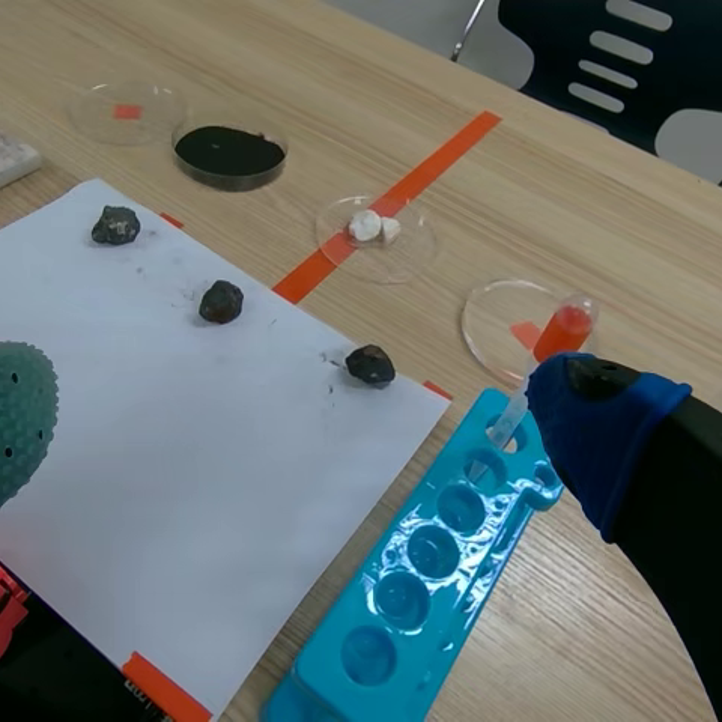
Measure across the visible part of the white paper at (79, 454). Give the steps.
Real size ≈ 20.9 cm
Endpoints: (1, 560), (223, 262)
Size in the image = sqrt((223 - 1)^2 + (560 - 262)^2) = 372 px
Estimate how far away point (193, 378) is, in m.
0.328
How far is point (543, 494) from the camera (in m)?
0.242
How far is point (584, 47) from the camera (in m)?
1.022
